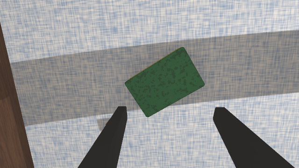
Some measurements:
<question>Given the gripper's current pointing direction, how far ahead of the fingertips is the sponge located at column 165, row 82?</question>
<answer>The sponge located at column 165, row 82 is 8.2 cm ahead.</answer>
